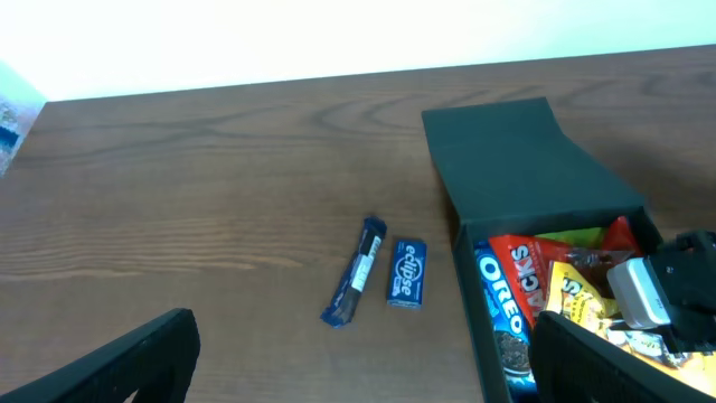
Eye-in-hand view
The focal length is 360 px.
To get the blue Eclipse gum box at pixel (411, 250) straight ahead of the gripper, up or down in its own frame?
down
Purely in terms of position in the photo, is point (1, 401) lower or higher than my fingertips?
lower
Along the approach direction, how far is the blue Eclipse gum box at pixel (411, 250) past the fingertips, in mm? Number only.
303
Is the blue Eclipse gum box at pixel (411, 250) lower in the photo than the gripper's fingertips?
no
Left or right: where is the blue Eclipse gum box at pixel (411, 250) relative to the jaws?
right
